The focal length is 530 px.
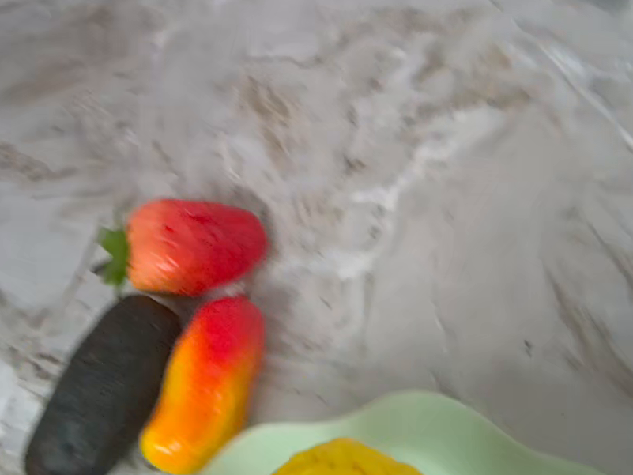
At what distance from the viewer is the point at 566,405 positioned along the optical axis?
258mm

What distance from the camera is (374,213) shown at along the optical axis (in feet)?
1.025

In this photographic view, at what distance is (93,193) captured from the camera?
339 mm

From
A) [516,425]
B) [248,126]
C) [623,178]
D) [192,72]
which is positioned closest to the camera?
[516,425]

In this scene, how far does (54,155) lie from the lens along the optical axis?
1.163ft

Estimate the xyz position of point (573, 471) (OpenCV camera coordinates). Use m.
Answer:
(0.093, 0.079, 0.189)

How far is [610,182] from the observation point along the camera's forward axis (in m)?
0.303

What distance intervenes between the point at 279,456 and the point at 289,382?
0.067m

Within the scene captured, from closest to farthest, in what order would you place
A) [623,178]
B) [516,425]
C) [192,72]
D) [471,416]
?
[471,416], [516,425], [623,178], [192,72]

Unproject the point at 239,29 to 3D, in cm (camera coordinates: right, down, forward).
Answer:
(-5.4, -13.8, 38.1)

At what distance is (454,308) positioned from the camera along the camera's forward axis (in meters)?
0.284

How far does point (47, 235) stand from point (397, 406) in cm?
23.9

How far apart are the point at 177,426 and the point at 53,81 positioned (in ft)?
0.858

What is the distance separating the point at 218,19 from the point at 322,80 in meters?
0.095

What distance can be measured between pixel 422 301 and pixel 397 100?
12.7 cm

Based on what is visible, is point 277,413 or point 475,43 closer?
point 277,413

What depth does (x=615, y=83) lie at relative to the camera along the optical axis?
329 millimetres

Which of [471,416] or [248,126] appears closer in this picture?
[471,416]

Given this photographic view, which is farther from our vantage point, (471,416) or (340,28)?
(340,28)

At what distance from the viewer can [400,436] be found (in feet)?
0.688

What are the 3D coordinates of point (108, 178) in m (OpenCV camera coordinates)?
(-0.131, -0.035, 0.342)

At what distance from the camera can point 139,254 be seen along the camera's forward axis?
10.63 inches

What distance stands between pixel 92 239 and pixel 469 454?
0.242 meters
